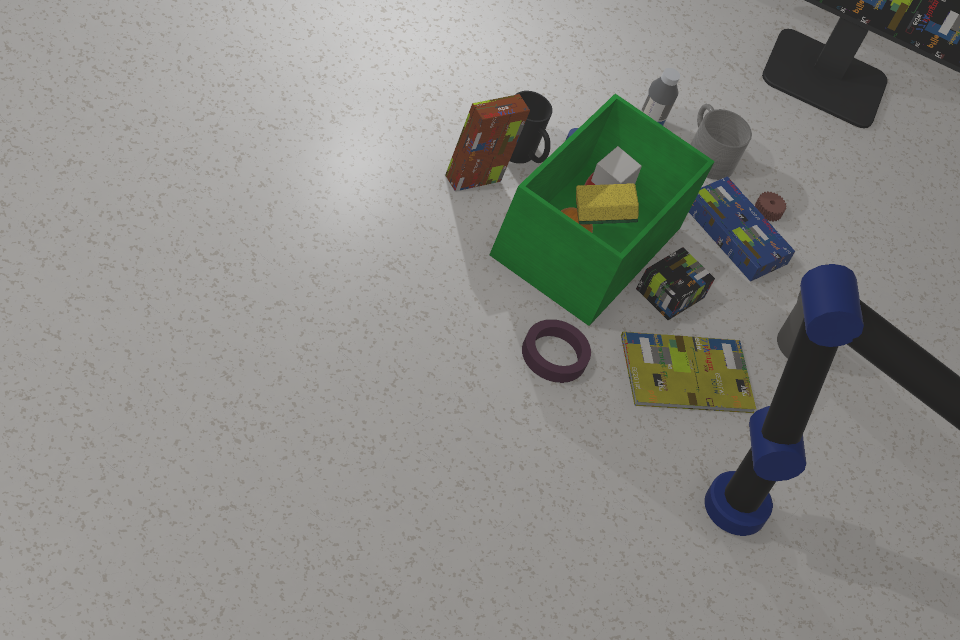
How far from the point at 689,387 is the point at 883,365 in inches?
20.93

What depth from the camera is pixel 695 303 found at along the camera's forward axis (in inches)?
138.01

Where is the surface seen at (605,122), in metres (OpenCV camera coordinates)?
(0.208, -0.328, 3.548)

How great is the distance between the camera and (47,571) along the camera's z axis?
288.1 centimetres

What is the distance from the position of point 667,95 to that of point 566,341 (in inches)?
21.06

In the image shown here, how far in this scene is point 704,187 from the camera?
3629mm

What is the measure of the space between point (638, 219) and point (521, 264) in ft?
0.892

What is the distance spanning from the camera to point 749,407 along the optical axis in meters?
3.383

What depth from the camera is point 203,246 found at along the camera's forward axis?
10.840 feet

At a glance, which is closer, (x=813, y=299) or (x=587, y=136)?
(x=813, y=299)

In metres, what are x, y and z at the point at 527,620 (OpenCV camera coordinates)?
(0.067, 0.427, 3.037)

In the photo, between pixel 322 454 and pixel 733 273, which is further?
pixel 733 273

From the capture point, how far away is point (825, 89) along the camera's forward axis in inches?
154.03

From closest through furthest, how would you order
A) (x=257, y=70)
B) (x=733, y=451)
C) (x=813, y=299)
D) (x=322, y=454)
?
(x=813, y=299) → (x=322, y=454) → (x=733, y=451) → (x=257, y=70)

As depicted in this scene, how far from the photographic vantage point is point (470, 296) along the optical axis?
11.109 ft

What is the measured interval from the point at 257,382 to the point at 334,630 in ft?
1.393

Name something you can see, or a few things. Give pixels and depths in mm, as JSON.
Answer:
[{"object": "gear", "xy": [771, 206], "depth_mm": 3666}]

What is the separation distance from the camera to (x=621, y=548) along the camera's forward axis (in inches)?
124.39
